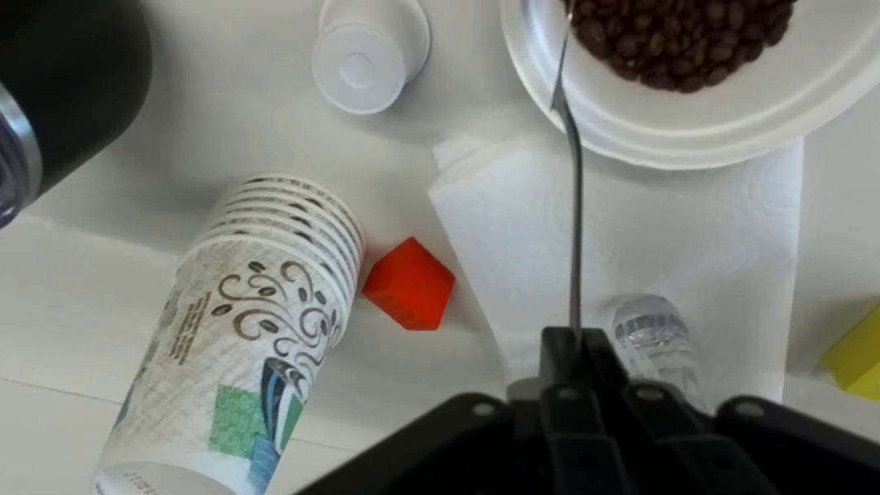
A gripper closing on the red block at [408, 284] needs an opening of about 5.0 centimetres.
